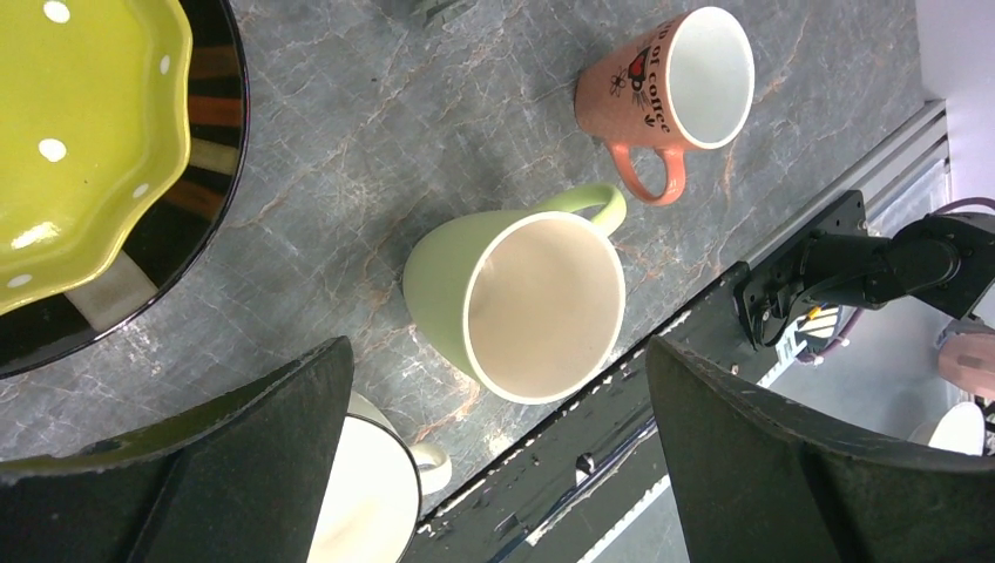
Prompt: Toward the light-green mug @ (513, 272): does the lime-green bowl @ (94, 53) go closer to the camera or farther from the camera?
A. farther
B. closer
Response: A. farther

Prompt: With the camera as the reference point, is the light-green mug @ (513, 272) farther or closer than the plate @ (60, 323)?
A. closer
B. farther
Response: B. farther

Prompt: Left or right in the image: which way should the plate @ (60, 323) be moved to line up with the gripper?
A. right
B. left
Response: A. right

